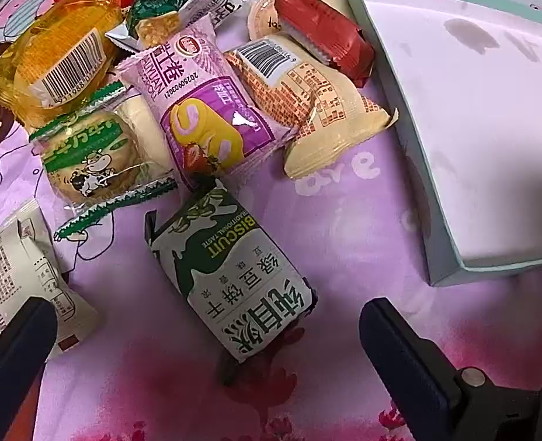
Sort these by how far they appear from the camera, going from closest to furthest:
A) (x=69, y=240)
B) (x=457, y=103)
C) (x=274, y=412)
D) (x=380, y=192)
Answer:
1. (x=274, y=412)
2. (x=69, y=240)
3. (x=380, y=192)
4. (x=457, y=103)

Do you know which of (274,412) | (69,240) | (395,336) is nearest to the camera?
(395,336)

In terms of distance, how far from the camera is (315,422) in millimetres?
135

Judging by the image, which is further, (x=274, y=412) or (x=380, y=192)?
(x=380, y=192)

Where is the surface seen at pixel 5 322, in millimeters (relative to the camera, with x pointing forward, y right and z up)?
(125, -117, -49)

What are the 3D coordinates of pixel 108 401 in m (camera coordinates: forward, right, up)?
(0.130, -0.067, -0.081)

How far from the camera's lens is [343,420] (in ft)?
0.446

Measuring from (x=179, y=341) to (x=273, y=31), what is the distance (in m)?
0.183

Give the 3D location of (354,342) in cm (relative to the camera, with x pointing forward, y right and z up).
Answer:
(15.0, 3.8, -5.3)

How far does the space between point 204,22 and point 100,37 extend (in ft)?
0.193

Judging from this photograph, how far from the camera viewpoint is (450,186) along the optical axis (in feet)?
0.591

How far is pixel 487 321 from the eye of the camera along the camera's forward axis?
6.12 inches

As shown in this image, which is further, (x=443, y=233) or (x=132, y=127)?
(x=132, y=127)

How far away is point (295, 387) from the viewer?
0.462 ft

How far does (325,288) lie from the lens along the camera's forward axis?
0.158 metres

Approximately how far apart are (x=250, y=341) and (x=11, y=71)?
0.168 metres

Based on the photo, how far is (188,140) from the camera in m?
0.154

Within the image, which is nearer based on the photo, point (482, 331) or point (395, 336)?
point (395, 336)

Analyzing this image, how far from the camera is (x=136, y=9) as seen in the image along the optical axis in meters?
0.162

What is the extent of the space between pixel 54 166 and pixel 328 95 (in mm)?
136

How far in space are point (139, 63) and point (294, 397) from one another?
0.181m

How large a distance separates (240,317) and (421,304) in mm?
87

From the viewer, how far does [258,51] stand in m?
0.173
